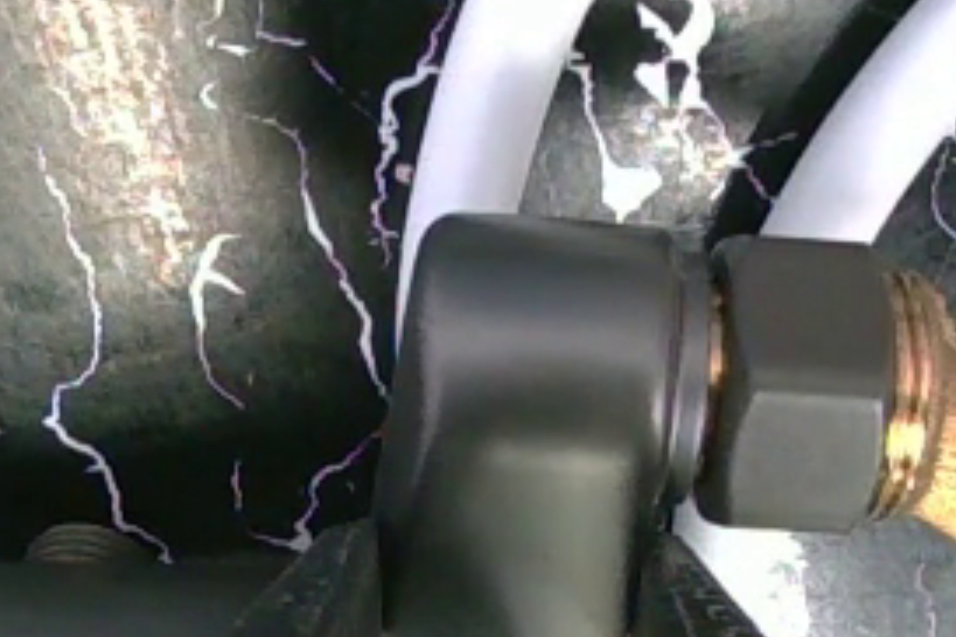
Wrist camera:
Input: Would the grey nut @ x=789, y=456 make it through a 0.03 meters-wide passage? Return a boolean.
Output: true
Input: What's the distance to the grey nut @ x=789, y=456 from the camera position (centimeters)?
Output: The depth is 12 centimeters.
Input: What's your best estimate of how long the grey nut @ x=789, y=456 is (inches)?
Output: Best guess, 1 inch.
